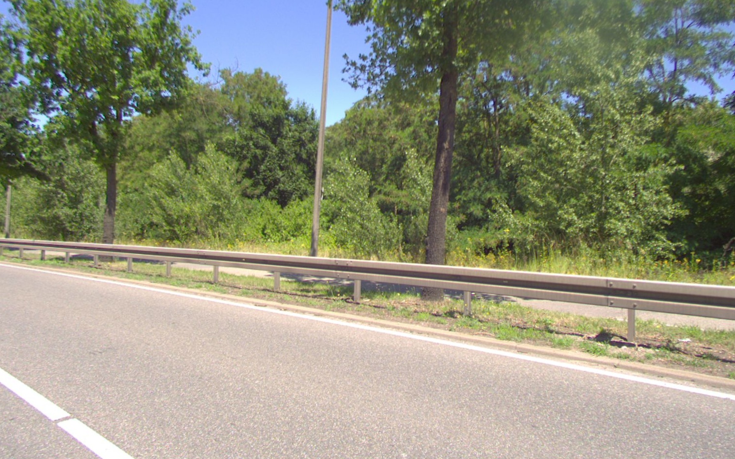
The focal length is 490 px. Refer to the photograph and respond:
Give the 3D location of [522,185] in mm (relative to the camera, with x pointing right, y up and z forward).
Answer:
(5832, 1613, 18535)

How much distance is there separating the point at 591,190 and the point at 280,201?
22.0m

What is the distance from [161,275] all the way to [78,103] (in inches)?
245

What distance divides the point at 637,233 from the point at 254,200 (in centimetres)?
2377

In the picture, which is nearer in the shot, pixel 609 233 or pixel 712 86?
pixel 609 233

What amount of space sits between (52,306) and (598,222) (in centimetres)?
1305

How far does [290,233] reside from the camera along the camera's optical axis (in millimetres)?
24825

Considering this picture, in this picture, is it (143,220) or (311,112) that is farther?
(311,112)

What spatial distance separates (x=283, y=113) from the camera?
3286 cm

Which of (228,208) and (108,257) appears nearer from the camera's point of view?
(108,257)

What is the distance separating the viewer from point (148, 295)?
9404 millimetres

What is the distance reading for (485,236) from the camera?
1849cm

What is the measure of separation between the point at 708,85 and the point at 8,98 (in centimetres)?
3134

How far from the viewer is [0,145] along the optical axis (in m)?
22.6

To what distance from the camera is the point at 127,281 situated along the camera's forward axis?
11.2 metres

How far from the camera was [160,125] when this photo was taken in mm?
32141

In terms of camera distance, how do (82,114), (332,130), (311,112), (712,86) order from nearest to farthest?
(82,114) < (712,86) < (311,112) < (332,130)

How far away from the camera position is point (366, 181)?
58.3 feet

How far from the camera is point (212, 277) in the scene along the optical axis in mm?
12016

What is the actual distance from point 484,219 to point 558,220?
6306 mm

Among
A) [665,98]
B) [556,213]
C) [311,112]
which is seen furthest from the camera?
[311,112]

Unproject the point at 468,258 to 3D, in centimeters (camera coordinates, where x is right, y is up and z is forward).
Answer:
(253, -70, 1240)

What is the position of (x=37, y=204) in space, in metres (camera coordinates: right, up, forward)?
(-21.13, 1.55, 30.77)
